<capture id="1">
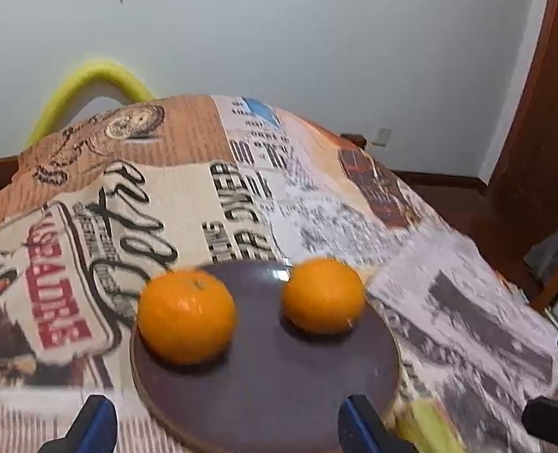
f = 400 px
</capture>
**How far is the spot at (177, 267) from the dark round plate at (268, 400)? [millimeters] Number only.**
167

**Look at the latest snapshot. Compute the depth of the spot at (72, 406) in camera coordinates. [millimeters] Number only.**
203

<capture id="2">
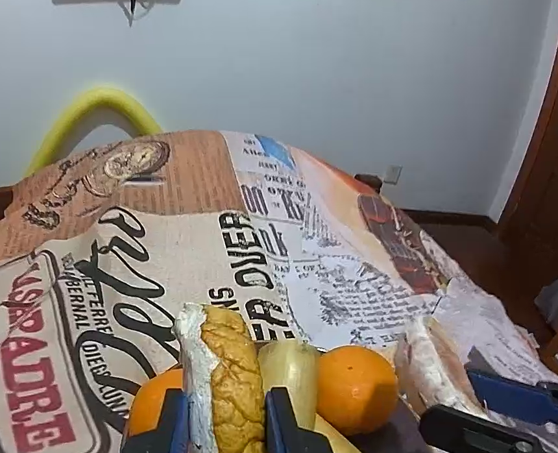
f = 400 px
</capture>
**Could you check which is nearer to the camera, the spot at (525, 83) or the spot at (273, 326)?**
spot at (273, 326)

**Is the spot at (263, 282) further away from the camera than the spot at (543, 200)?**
Nope.

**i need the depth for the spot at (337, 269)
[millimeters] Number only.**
447

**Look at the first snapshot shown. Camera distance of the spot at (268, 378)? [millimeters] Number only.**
262

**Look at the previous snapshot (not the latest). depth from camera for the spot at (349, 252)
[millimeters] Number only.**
423

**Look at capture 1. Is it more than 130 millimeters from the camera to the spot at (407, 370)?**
Yep.

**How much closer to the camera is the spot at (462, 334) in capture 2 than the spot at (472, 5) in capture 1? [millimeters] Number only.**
1210

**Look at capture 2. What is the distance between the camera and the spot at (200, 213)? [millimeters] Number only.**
459

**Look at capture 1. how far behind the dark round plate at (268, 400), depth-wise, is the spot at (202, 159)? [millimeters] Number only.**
279

